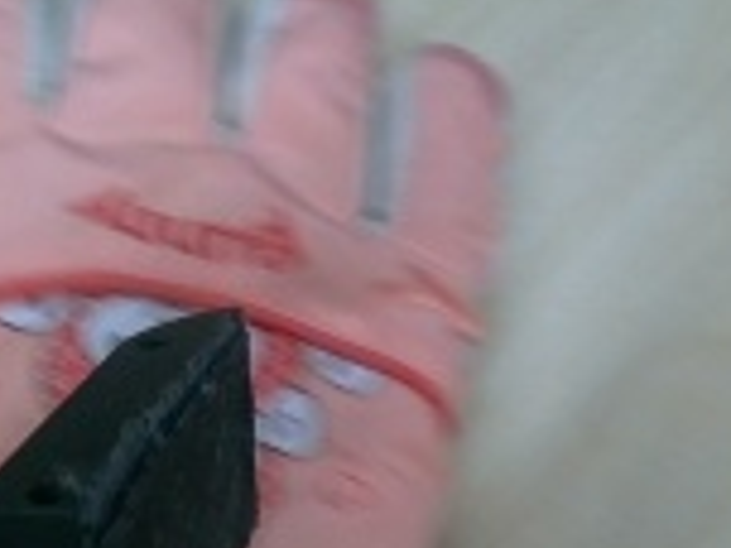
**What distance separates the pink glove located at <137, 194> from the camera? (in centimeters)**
16.5 cm

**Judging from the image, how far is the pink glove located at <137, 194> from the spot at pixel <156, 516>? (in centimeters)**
9.4 cm

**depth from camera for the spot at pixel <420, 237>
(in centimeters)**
17.7 cm

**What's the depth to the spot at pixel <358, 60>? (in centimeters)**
19.6 cm

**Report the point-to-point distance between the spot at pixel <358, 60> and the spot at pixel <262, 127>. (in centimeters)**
2.7 cm

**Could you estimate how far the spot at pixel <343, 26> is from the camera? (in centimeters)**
19.9 cm

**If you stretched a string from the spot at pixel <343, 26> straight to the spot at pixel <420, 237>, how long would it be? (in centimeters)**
4.8 cm

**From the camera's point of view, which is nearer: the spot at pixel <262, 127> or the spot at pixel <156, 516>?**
The spot at pixel <156, 516>

